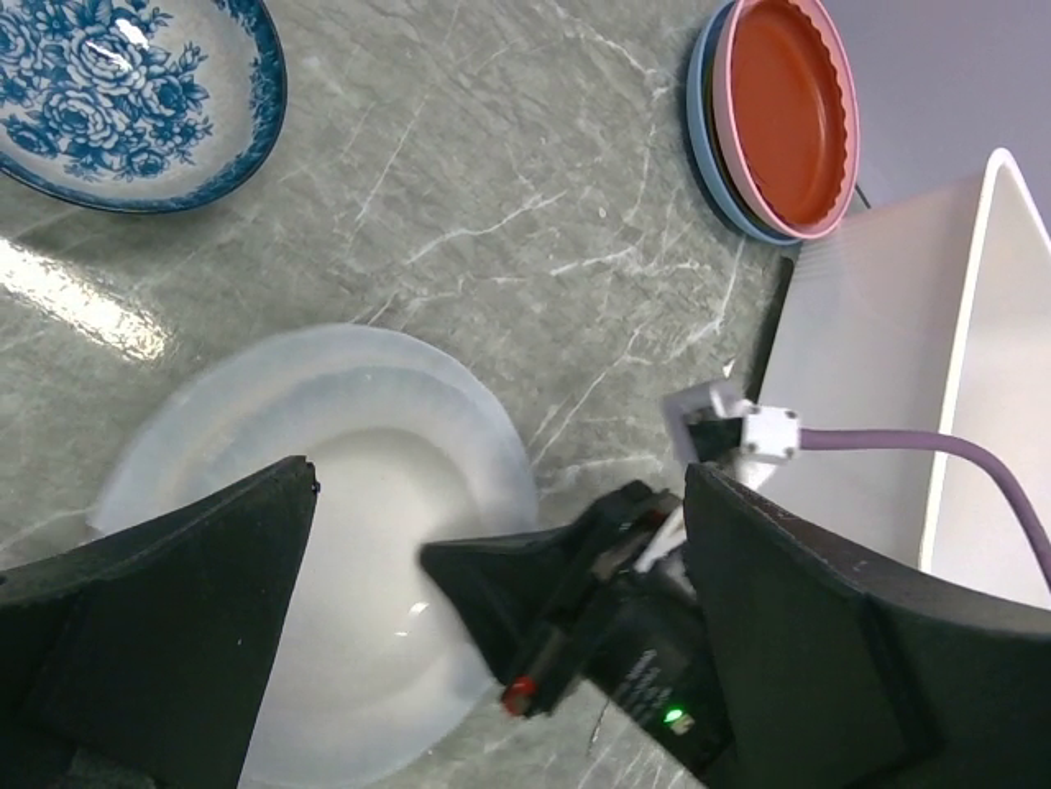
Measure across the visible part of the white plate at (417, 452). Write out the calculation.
Real size ≈ 21.0 cm
Edges: (233, 358), (454, 726)
Apparent size = √((454 - 233)² + (726 - 358)²) = 429 px
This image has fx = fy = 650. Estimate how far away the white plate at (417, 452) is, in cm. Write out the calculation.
Depth = focal length × real size / apparent size = 650 × 21.0 / 429 = 31.8 cm
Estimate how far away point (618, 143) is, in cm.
45.4
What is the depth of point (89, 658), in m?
0.073
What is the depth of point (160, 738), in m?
0.087
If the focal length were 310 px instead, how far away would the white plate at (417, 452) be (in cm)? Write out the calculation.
Depth = focal length × real size / apparent size = 310 × 21.0 / 429 = 15.2 cm
